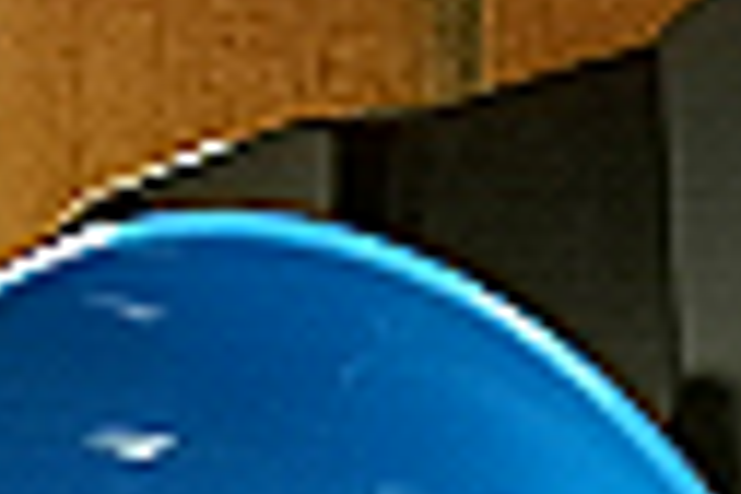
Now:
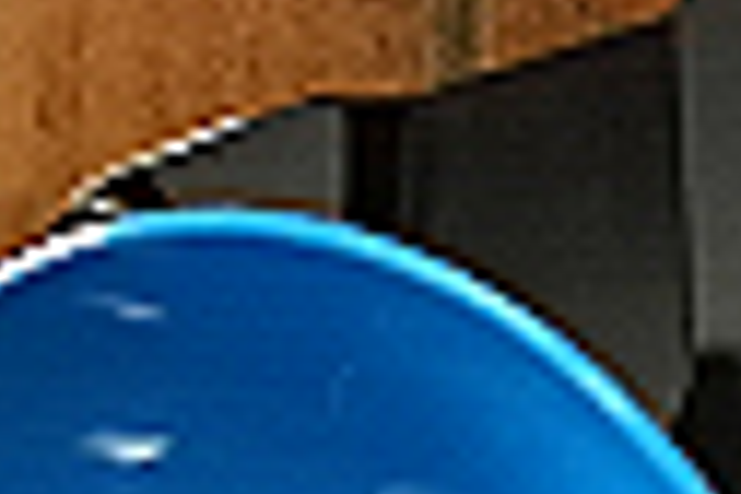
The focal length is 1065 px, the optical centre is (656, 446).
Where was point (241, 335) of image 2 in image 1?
on the gripper
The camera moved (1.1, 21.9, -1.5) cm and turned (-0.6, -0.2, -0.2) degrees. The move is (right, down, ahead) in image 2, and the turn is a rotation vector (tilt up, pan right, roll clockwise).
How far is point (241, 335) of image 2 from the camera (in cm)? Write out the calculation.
In image 1: it moves with the camera, so can't triangulate
Depth by eye ≈ 14.5 cm
